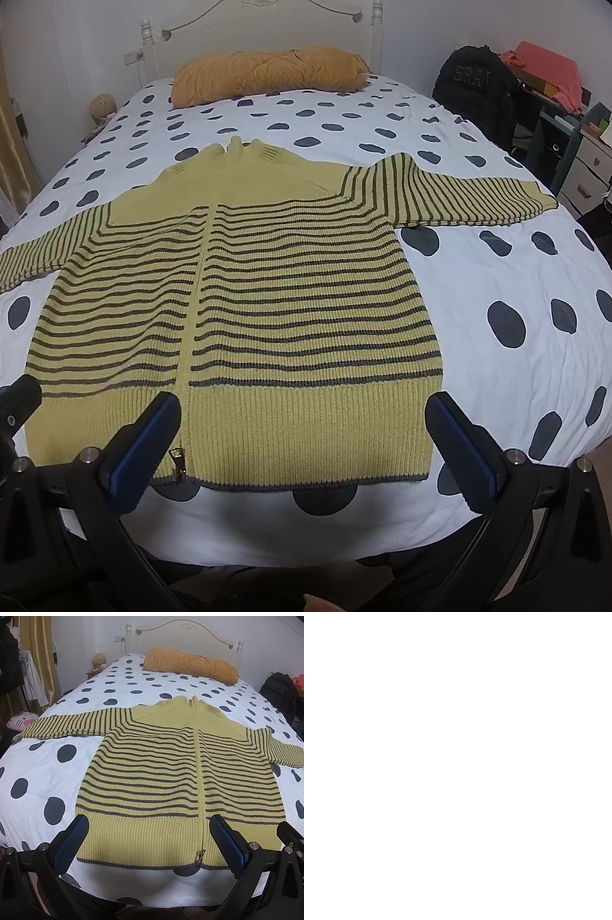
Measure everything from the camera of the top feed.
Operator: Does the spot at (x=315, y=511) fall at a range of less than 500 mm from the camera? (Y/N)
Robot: Y
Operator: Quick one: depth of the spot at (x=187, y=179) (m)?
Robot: 0.488 m
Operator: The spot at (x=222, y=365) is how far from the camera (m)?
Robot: 0.261 m
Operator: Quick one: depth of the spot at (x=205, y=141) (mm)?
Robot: 633 mm
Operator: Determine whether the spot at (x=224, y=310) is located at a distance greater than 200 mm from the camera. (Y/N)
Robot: Y
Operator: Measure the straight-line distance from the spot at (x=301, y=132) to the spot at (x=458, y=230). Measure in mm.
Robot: 471 mm
